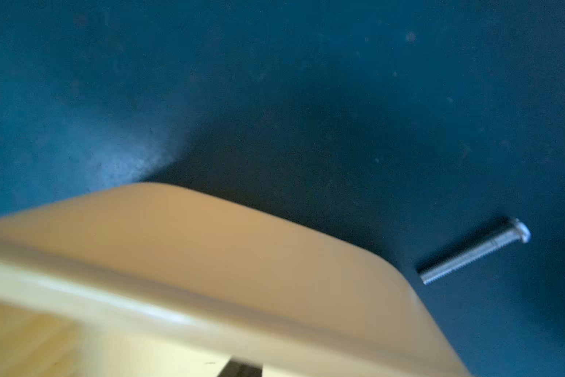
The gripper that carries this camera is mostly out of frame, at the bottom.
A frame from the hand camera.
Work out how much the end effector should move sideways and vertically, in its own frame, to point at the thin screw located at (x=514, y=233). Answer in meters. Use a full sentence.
The sideways and vertical offset from the gripper's axis to the thin screw located at (x=514, y=233) is 0.080 m to the right and 0.038 m up.
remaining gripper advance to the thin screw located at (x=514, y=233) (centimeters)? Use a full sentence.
Along where the gripper points, the separation between its tips and the thin screw located at (x=514, y=233) is 2.3 cm.
